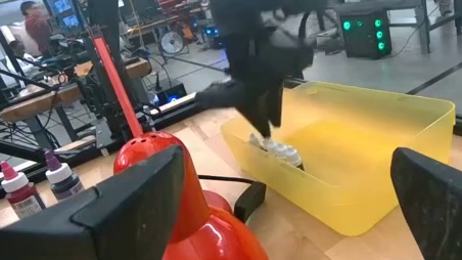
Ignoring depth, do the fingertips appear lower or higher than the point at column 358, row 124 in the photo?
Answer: The fingertips are lower in the photo.
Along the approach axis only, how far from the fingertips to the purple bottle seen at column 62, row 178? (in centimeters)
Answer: 27.4 cm in the pointing direction.
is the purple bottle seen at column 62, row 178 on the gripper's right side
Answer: nope
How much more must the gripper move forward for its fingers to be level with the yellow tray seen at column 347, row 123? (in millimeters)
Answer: 376 mm or so.
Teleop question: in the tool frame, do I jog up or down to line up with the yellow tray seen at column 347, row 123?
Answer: The gripper should go down.
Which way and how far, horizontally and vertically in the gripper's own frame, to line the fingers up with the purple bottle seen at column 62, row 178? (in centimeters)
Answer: It's 26.6 cm left and 17.3 cm down.
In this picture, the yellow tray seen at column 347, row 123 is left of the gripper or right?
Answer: I'd say right.
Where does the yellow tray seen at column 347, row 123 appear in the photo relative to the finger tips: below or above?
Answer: In the photo, the yellow tray seen at column 347, row 123 is above the finger tips.
